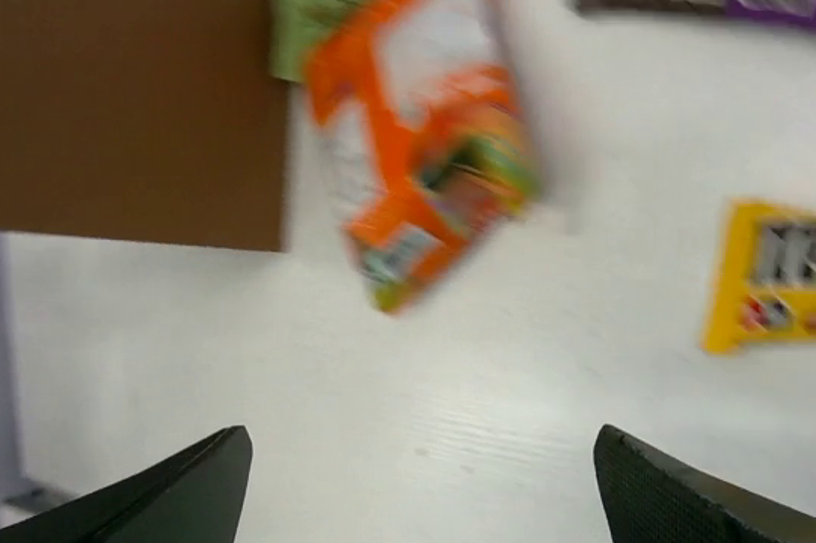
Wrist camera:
Say the depth of the orange packet located at (414, 100).
A: 18.0 cm
B: 27.6 cm
-> B
Is the yellow packet located at (806, 276) less than 35 cm from the gripper's fingertips?
A: No
B: Yes
-> B
sideways offset the orange packet located at (414, 100) vs gripper
[centimetres]
-> 0.4 cm to the left.
